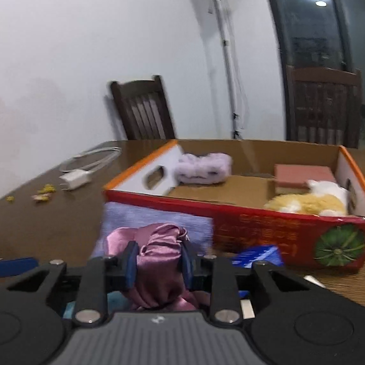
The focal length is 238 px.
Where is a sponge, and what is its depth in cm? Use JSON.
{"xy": [303, 174], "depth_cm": 32.3}
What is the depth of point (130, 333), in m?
0.049
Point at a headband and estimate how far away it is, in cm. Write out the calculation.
Pixel: (205, 166)
Endpoints: (174, 168), (232, 168)
Apparent span = 232 - 174 = 58 px
Actual span ≈ 10.7 cm
Distance from the camera = focal length * actual span / apparent span = 238 * 10.7 / 58 = 43.9 cm
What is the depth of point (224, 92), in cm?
179.7
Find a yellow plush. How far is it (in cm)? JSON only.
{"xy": [308, 202], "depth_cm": 22.4}
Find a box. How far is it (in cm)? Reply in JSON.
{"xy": [270, 225], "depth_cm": 20.9}
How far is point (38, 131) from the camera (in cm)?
67.9
